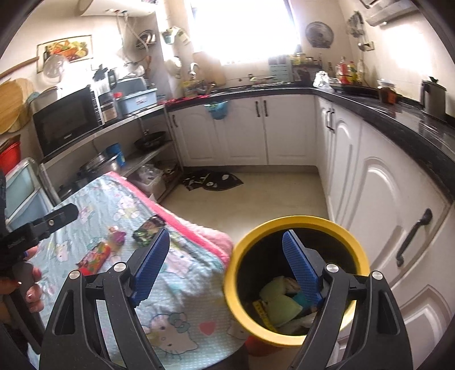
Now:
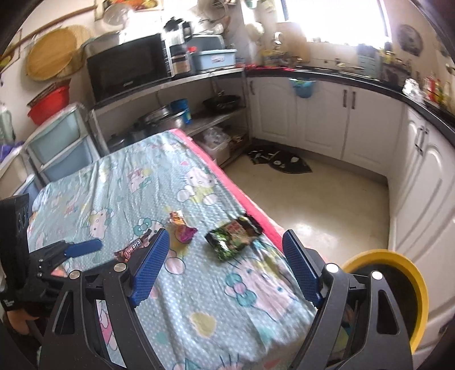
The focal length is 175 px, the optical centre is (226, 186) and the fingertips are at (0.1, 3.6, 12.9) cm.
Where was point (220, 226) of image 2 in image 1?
[142, 228]
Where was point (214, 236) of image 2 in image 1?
[136, 234]
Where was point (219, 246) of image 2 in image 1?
[140, 239]
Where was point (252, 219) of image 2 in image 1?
[158, 216]
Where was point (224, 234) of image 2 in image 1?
[143, 231]
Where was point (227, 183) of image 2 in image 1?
[147, 201]
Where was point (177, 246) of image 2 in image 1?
[116, 248]
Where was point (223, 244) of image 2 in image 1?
[143, 237]
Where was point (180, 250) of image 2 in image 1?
[118, 250]
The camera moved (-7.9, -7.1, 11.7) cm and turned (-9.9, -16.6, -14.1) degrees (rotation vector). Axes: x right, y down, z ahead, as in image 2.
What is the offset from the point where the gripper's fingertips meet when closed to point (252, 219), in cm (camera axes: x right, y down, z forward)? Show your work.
In image 1: (158, 216)
Lens distortion: small
Corrected for the turn = (158, 216) rotated by (9.9, 16.6, 14.1) degrees = (211, 174)
Parallax in y = 174 − 219 = -45 px
Pixels from centre = 174 − 186 = -12 px
Depth = (focal length × move down − pixels from centre × move ahead) ÷ parallax = (175 × (-7.1) − (-12) × 11.7) ÷ (-45) = (-1242.5 − (-140.4)) ÷ (-45) = -1102.1 ÷ (-45) = 24.5 cm
Right of the camera ≈ 3.8 cm
Down from the camera ≈ 4.6 cm
From the fingertips = (right, down, depth) − fingertips = (3.8, 4.6, 24.5) − (0.1, 3.6, 12.9) = (3.7, 1.0, 11.6) cm
Between the fingers? no
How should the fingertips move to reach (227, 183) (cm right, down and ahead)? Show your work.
In image 1: (147, 201)
Lens distortion: small
Corrected for the turn = (147, 201) rotated by (9.9, 16.6, 14.1) degrees = (204, 158)
Parallax in y = 158 − 183 = -25 px
Pixels from centre = 158 − 186 = -28 px
Depth = (focal length × move down − pixels from centre × move ahead) ÷ parallax = (175 × (-7.1) − (-28) × 11.7) ÷ (-25) = (-1242.5 − (-327.6)) ÷ (-25) = -914.9 ÷ (-25) = 36.6 cm
Right of the camera ≈ 0.3 cm
Down from the camera ≈ -0.8 cm
From the fingertips = (right, down, depth) − fingertips = (0.3, -0.8, 36.6) − (0.1, 3.6, 12.9) = (0.2, -4.4, 23.7) cm
Between the fingers? no
